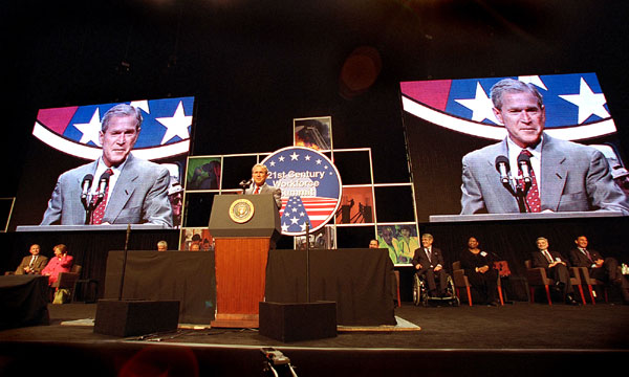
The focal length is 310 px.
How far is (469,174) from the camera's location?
18.3 feet

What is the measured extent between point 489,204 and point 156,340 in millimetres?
5315

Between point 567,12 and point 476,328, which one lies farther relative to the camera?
point 567,12

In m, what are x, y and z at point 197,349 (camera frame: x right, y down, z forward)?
(-0.57, 0.79, 1.52)

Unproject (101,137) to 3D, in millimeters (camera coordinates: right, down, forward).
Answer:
(-4407, -1050, 6418)

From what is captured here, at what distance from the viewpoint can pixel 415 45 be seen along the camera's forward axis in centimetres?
661

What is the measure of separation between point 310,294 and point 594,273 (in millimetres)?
5565

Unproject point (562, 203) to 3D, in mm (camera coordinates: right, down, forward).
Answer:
(4136, 254, 5184)

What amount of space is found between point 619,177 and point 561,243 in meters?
1.46

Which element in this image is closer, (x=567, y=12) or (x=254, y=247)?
(x=254, y=247)

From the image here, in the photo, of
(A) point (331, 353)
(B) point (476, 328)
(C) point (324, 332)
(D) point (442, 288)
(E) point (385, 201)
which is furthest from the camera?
(E) point (385, 201)

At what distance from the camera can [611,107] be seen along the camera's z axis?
600 cm

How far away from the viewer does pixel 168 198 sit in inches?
232

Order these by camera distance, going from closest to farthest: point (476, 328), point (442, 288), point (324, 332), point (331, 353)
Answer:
1. point (331, 353)
2. point (324, 332)
3. point (476, 328)
4. point (442, 288)

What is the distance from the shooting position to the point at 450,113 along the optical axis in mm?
5934

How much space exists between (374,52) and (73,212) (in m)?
6.83

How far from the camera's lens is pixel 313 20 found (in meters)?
6.36

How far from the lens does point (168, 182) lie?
5984 mm

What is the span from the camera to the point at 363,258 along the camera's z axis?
263cm

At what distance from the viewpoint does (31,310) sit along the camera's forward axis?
8.95ft

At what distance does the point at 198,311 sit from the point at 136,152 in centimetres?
476

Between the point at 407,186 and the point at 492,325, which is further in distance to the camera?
the point at 407,186

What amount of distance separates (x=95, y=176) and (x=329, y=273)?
18.7ft
